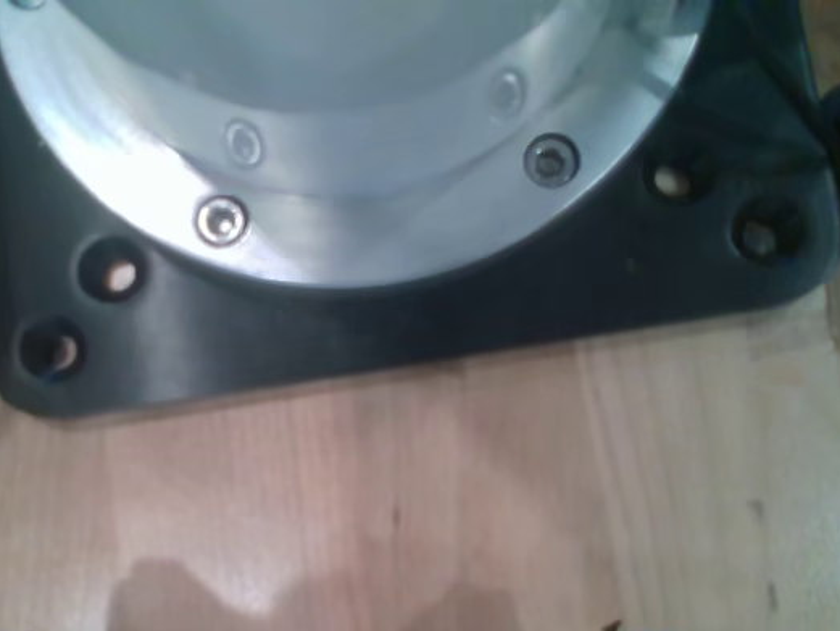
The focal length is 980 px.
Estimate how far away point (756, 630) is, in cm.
16.1
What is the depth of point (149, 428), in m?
0.17
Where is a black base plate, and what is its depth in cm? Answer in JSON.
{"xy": [632, 259], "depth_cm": 16.1}
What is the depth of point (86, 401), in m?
0.17
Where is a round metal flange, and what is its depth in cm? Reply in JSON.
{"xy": [371, 128], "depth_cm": 10.9}
